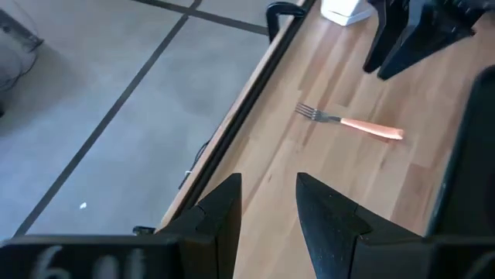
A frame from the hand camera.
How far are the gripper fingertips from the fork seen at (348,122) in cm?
42.8 centimetres.

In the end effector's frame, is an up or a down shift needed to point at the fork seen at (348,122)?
Down.

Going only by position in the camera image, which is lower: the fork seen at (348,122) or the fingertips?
The fingertips.

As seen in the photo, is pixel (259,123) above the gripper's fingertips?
Yes.

